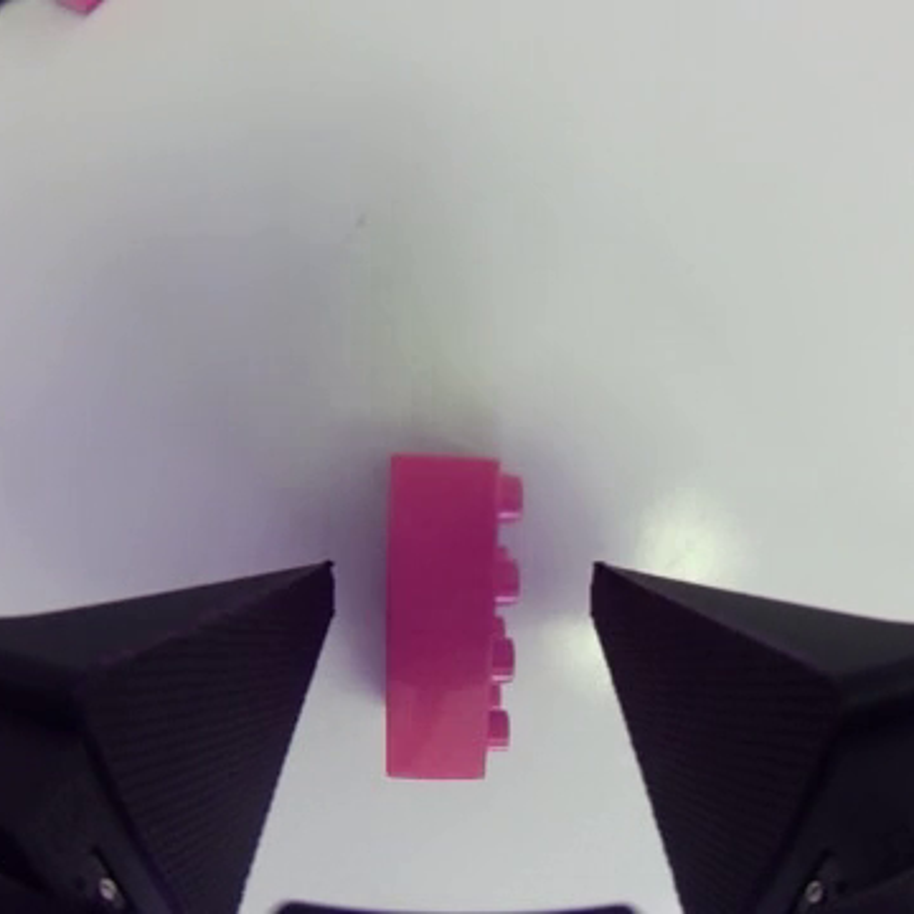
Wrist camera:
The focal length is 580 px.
A gripper closing on the red brick needs an opening of about 2.1cm.
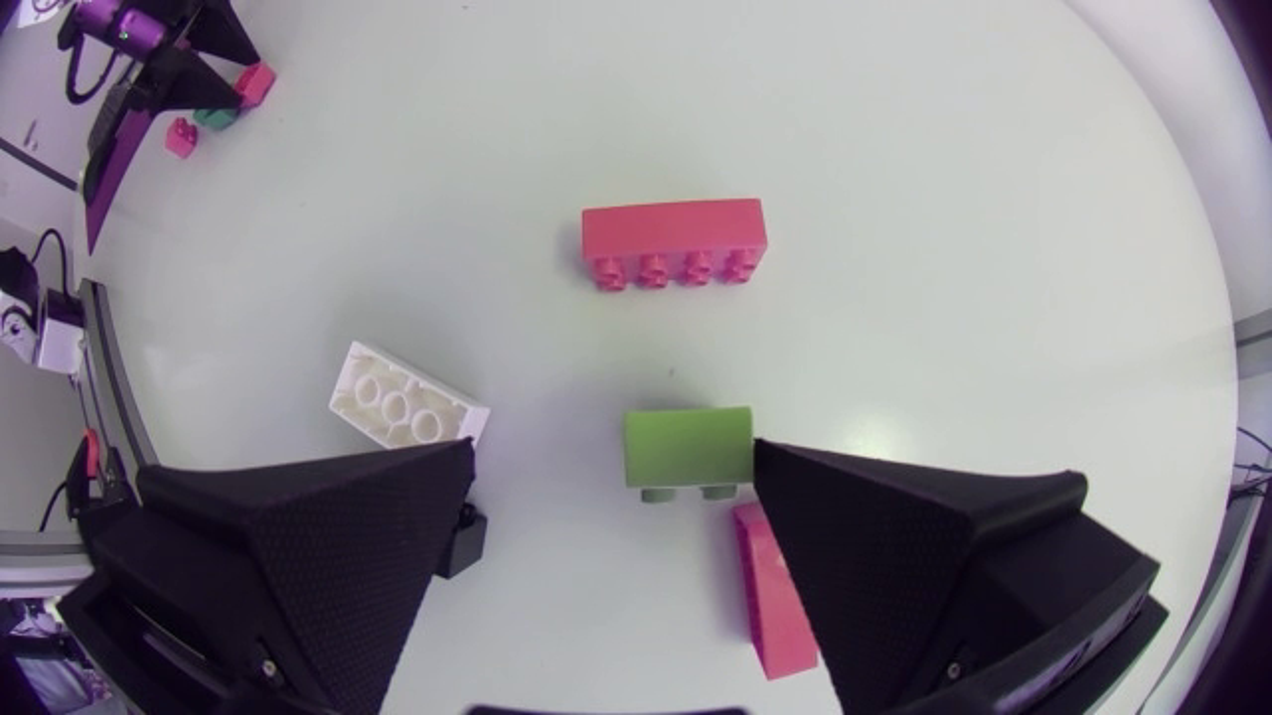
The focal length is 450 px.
A gripper closing on the small lime-green brick seen at [692, 447] needs an opening of about 1.9cm.
